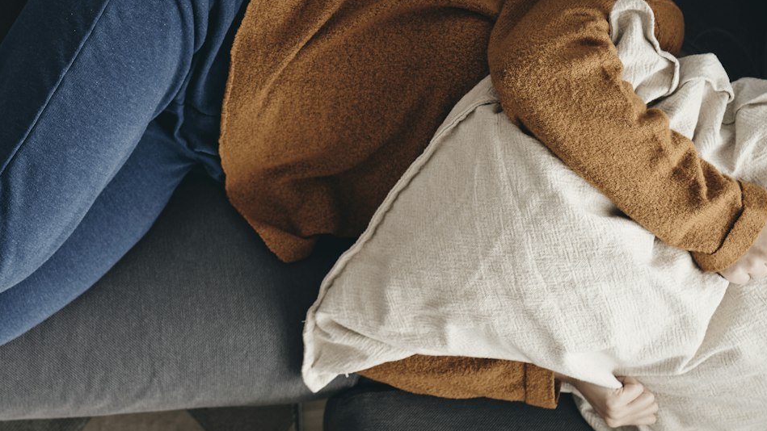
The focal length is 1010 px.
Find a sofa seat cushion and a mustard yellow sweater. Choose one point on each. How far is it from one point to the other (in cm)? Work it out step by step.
Sofa seat cushion: at (127, 317), depth: about 113.8 cm
Mustard yellow sweater: at (402, 75), depth: about 105.0 cm
Offset in the image plane: about 39.8 cm
Depth offset = 113.8 - 105.0 = 8.8 cm
Straight-line distance = sqrt(offset in the image plane^2 + depth offset^2) = sqrt(39.8^2 + 8.8^2) = 40.8 cm
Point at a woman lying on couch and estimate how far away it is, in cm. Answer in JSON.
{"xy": [177, 91], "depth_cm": 105.4}
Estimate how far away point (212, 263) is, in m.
1.15
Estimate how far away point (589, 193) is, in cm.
94.0
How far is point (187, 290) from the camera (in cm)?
114.4
